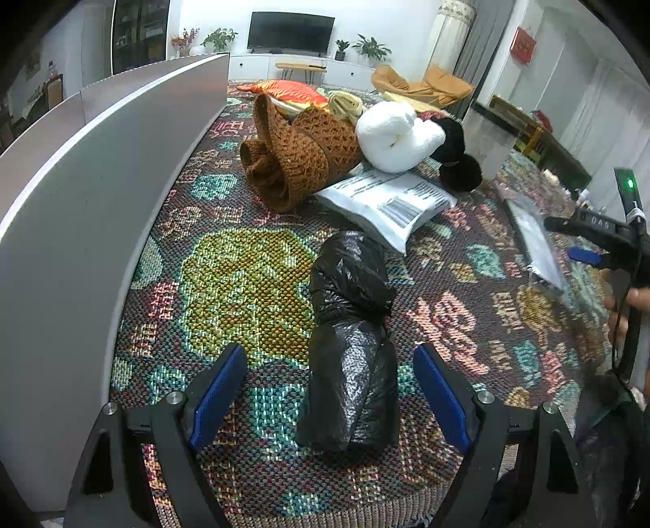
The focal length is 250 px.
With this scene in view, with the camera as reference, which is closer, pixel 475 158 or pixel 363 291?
pixel 363 291

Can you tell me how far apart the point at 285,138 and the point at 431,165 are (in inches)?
11.01

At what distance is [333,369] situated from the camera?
10.7 centimetres

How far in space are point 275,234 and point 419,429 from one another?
0.183 m

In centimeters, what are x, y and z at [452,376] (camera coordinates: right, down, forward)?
(4.9, 3.8, 8.6)

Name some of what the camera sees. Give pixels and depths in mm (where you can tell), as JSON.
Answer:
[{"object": "rolled black plastic bag", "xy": [352, 345], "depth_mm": 113}, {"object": "grey mailer bag", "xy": [390, 203], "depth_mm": 206}, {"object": "packet", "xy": [536, 240], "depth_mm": 288}, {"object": "clear jar", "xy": [492, 142]}, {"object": "grey board wall", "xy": [89, 211]}, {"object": "white soft toy", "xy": [394, 136], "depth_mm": 205}]

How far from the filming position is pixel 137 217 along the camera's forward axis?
15.2 centimetres

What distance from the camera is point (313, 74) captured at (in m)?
2.103

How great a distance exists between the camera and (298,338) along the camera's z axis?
6.22 inches

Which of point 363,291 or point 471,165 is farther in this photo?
point 471,165

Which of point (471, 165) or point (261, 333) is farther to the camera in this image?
point (471, 165)

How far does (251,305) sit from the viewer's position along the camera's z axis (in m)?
0.164

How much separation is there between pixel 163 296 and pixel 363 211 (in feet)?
0.549

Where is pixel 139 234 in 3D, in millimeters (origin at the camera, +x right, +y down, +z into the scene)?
(-152, -37, 159)

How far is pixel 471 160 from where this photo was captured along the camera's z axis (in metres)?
0.277

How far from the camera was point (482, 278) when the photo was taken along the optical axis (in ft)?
0.749

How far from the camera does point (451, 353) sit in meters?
0.171

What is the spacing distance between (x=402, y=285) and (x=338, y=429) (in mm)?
134
